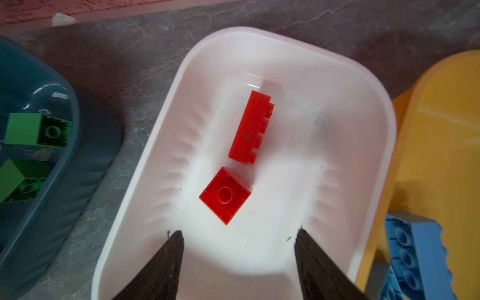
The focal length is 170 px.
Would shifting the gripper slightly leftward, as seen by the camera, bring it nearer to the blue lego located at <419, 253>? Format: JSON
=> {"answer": "no"}
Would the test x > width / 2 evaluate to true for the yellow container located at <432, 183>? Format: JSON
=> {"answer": "yes"}
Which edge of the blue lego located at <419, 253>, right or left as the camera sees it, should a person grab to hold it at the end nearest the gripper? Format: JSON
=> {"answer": "left"}
